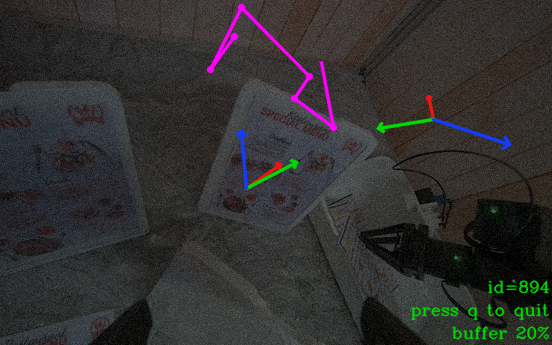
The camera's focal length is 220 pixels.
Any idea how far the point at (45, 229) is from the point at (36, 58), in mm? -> 286
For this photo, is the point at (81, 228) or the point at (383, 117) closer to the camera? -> point at (81, 228)
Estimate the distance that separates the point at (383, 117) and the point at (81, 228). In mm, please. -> 771
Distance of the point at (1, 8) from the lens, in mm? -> 325
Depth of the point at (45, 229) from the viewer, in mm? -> 200
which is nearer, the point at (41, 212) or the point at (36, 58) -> point at (41, 212)
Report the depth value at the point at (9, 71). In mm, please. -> 294
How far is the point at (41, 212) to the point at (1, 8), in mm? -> 389
